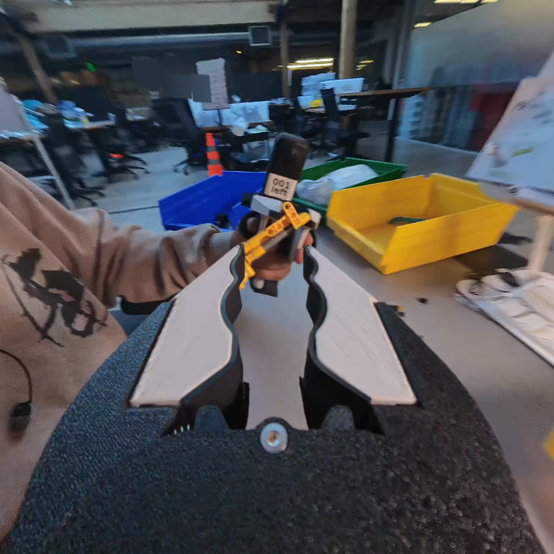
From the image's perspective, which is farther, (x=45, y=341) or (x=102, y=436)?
(x=45, y=341)

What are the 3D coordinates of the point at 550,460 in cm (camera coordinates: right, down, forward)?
(24.1, 16.0, 22.6)

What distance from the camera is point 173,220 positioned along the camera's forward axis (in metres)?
0.642

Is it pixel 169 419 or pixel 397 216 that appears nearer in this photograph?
pixel 169 419

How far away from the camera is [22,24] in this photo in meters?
4.794

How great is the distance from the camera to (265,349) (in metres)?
0.350

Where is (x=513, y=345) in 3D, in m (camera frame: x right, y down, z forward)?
(0.301, 0.086, 0.324)

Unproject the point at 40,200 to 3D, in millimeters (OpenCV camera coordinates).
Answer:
(-311, -103, 333)

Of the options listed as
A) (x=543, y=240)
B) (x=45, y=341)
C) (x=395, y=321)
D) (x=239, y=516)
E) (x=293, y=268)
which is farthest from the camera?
(x=293, y=268)

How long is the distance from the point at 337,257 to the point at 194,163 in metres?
3.870

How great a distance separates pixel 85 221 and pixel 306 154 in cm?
33.1

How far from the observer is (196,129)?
2.789 m

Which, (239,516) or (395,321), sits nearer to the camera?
(239,516)

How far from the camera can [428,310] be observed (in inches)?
15.21

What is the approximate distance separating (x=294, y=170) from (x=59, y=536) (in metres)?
0.350

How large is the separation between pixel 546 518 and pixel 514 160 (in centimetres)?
37.5

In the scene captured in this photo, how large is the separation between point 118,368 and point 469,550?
81 mm

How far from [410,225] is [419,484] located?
422 millimetres

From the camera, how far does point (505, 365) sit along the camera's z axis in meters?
0.303

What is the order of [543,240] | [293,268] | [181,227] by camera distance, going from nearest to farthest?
1. [543,240]
2. [293,268]
3. [181,227]

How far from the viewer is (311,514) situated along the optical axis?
0.043 metres

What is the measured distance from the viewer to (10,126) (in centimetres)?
215.5

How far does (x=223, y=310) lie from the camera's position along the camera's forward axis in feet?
0.296
